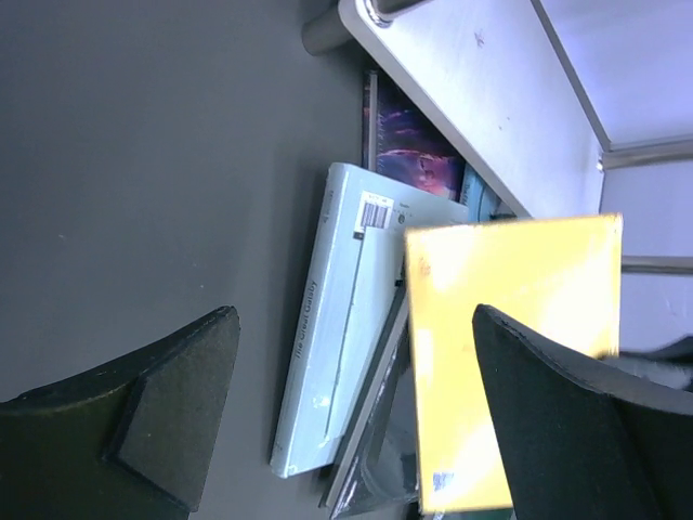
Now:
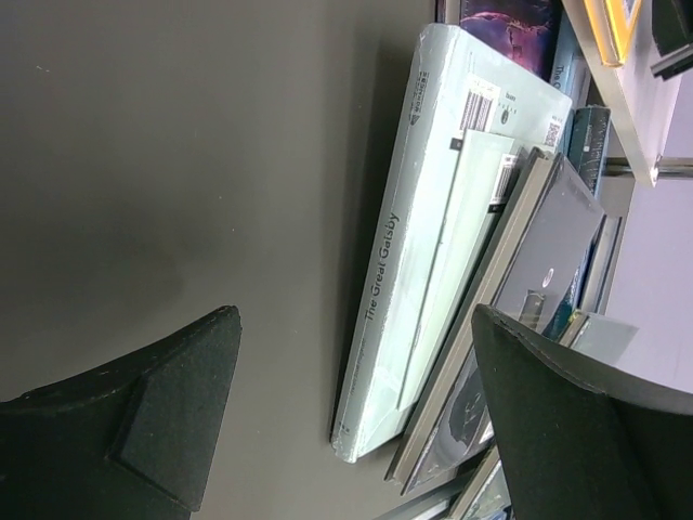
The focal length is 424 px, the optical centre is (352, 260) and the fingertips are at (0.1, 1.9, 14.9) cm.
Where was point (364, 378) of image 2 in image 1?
[294, 403]
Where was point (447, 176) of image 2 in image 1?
[353, 257]
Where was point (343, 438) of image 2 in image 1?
[278, 455]
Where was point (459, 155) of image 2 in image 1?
[362, 243]
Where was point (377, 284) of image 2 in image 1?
[303, 331]
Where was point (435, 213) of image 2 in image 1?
[346, 282]
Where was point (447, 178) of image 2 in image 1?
[353, 258]
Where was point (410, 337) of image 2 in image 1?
[333, 376]
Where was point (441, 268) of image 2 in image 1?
[355, 323]
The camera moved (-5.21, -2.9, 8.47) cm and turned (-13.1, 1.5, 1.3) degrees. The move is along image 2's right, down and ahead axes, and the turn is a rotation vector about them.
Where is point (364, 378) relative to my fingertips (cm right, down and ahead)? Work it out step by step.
In image 1: (294, 403)
Lens distortion: small
Corrected for the turn = (294, 403) rotated by (13.1, -1.5, -1.3) degrees = (288, 303)
Disparity in x = 288 - 364 = -76 px
Pixels from centre = 288 - 352 = -64 px
Depth = (focal length * move right - pixels from centre * move ahead) / disparity = (424 * (-5.21) - (-64) * 8.47) / (-76) = (-2209.04 - (-542.08)) / (-76) = -1666.96 / (-76) = 21.9 cm
Right of the camera = (x - centre x) * depth / focal length = (364 - 352) * 21.9 / 424 = 0.6 cm
Down from the camera = (y - centre y) * depth / focal length = (378 - 260) * 21.9 / 424 = 6.1 cm
Offset = (right, down, depth) - fingertips = (0.6, 6.1, 21.9) - (0.1, 1.9, 14.9) = (0.5, 4.2, 7.0) cm
Between the fingers? no
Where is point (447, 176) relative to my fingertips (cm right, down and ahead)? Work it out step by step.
In image 1: (353, 257)
Lens distortion: small
Corrected for the turn = (353, 257) rotated by (13.1, -1.5, -1.3) degrees = (341, 158)
Disparity in x = 341 - 447 = -106 px
Pixels from centre = 341 - 352 = -11 px
Depth = (focal length * move right - pixels from centre * move ahead) / disparity = (424 * (-5.21) - (-11) * 8.47) / (-106) = (-2209.04 - (-93.17)) / (-106) = -2115.87 / (-106) = 20.0 cm
Right of the camera = (x - centre x) * depth / focal length = (447 - 352) * 20.0 / 424 = 4.5 cm
Down from the camera = (y - centre y) * depth / focal length = (176 - 260) * 20.0 / 424 = -4.0 cm
Offset = (right, down, depth) - fingertips = (4.5, -4.0, 20.0) - (0.1, 1.9, 14.9) = (4.4, -5.9, 5.1) cm
Between the fingers? no
